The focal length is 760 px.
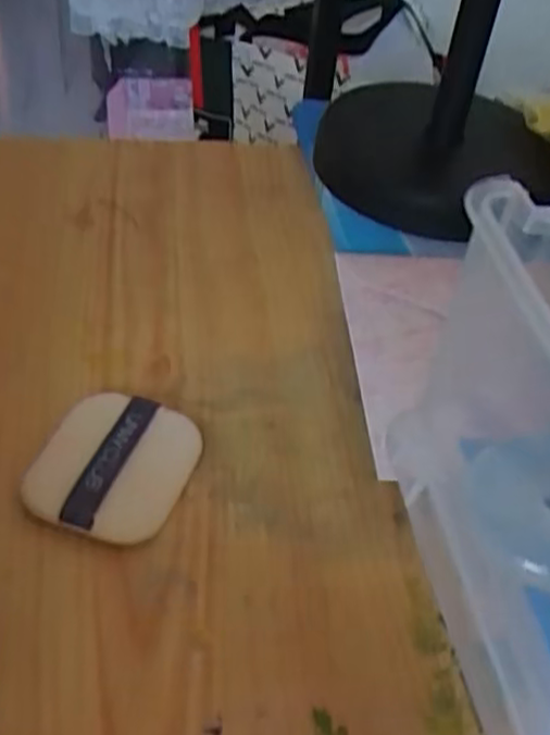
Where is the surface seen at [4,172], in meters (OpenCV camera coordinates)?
(-0.121, -0.088, 0.346)

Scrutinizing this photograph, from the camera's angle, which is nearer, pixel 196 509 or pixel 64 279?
pixel 196 509

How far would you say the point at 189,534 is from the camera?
21.6 cm

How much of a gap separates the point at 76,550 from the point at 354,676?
81 millimetres

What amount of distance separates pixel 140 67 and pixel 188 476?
1311 mm

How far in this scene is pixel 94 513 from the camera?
0.21 meters

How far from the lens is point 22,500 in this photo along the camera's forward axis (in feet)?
0.70

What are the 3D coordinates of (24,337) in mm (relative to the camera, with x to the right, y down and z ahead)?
(-89, -11, 271)

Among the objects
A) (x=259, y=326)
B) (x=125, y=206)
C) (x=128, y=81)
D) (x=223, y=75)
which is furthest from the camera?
(x=128, y=81)

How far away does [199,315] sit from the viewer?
0.29 m

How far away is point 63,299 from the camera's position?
0.29 meters

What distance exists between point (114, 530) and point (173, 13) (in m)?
1.20

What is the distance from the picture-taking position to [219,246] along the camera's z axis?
1.043ft

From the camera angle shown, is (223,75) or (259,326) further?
(223,75)

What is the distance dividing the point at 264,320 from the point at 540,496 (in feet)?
0.57

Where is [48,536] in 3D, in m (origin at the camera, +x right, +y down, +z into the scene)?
(-0.062, 0.047, 0.208)

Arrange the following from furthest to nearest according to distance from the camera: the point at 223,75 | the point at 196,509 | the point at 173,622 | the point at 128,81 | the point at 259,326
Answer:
the point at 128,81 → the point at 223,75 → the point at 259,326 → the point at 196,509 → the point at 173,622

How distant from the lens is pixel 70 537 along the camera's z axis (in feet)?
0.68

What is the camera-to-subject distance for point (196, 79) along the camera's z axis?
0.85m

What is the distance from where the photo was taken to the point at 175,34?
1.32 m

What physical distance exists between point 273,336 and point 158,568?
0.361 feet

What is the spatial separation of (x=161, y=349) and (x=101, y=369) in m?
0.02

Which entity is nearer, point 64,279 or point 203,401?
point 203,401
